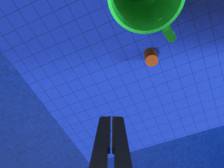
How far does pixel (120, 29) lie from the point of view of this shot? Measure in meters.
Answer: around 0.334 meters
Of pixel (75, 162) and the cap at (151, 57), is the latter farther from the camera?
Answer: no
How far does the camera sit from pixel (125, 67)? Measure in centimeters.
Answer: around 36.7 centimeters
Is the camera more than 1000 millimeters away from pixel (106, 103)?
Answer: no
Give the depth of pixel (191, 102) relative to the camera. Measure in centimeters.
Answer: around 40.3 centimeters
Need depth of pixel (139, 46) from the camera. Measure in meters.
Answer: around 0.348 meters
